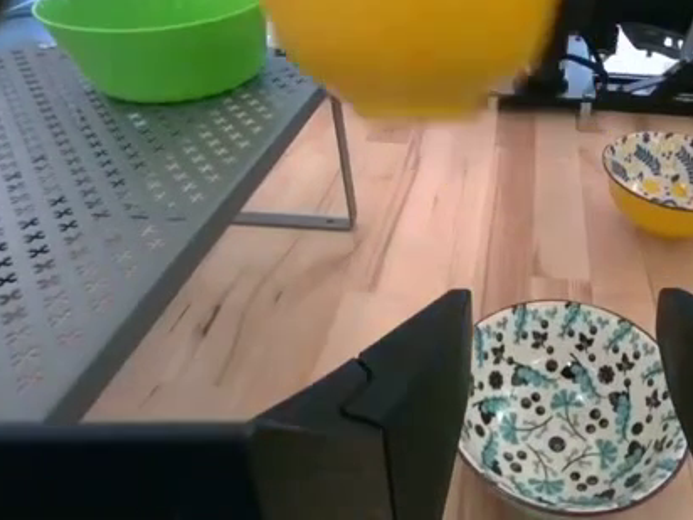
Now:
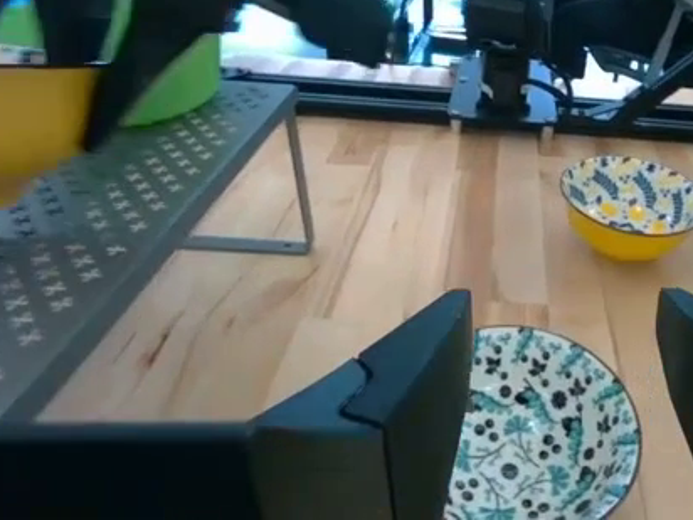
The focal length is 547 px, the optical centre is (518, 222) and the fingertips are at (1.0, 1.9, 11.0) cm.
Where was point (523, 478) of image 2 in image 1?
[571, 451]
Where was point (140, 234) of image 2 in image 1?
[197, 205]
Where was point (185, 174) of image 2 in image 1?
[237, 147]
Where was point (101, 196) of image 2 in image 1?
[159, 168]
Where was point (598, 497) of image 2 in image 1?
[649, 471]
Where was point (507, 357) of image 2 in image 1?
[553, 332]
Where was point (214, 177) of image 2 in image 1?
[261, 154]
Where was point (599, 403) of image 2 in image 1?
[648, 378]
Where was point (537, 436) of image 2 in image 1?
[584, 410]
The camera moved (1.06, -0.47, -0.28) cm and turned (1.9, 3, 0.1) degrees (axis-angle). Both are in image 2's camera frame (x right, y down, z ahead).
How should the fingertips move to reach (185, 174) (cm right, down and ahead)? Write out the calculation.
Match in image 1: (237, 147)
Lens distortion: small, but there's too little parallax to triangulate reliably
Depth ≈ 26.7 cm
Right of the camera ≈ -16.4 cm
Down from the camera ≈ -2.4 cm
Offset = (right, down, depth) - fingertips = (-16.4, -2.4, 26.7) - (1.0, 1.9, 11.0) = (-17.4, -4.3, 15.7) cm
Is that point where the fingertips would close? no
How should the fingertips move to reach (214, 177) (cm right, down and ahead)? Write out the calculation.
Match in image 1: (261, 154)
Lens distortion: small, but there's too little parallax to triangulate reliably
Depth ≈ 27.0 cm
Right of the camera = (x - centre x) × depth / focal length = (214 - 518) × 27.0 / 547 = -15.0 cm
Down from the camera = (y - centre y) × depth / focal length = (177 - 222) × 27.0 / 547 = -2.2 cm
Offset = (right, down, depth) - fingertips = (-15.0, -2.2, 27.0) - (1.0, 1.9, 11.0) = (-16.0, -4.1, 16.0) cm
Is that point where the fingertips would close? no
